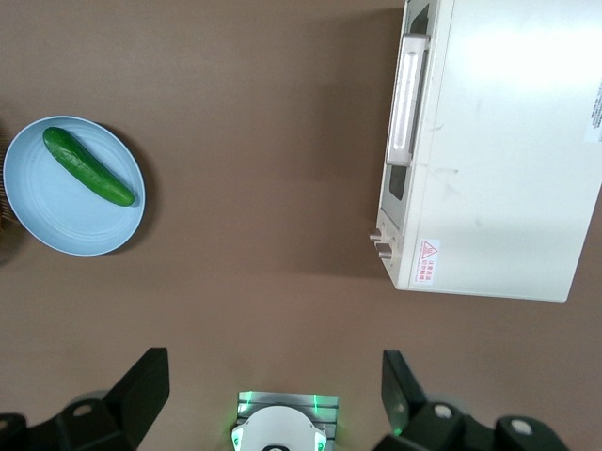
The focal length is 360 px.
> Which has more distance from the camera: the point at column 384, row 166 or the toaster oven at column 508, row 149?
point at column 384, row 166
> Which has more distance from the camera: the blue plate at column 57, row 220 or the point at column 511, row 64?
blue plate at column 57, row 220
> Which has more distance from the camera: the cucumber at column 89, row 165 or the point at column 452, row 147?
cucumber at column 89, row 165
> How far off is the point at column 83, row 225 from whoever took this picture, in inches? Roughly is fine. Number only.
24
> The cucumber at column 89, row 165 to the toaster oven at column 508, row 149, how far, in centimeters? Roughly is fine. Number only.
57
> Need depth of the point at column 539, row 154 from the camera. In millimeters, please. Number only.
376
